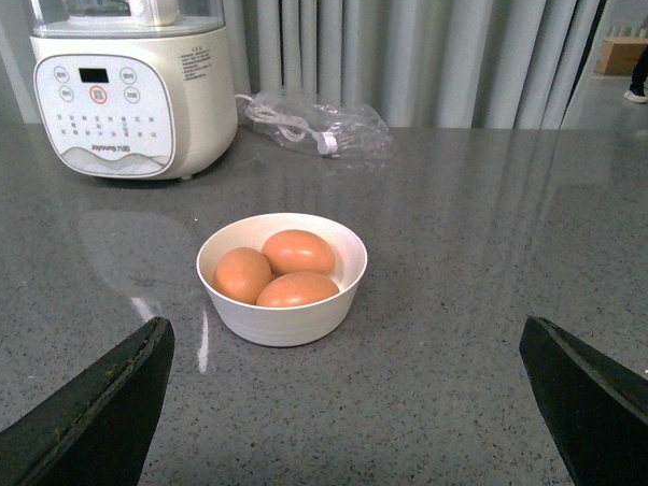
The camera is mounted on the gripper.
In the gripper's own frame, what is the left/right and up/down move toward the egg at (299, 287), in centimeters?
1.1 centimeters to the left and 9.9 centimeters down
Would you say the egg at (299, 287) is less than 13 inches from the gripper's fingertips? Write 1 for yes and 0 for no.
1
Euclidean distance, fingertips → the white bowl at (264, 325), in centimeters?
17.1 centimeters
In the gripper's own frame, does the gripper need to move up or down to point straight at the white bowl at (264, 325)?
down
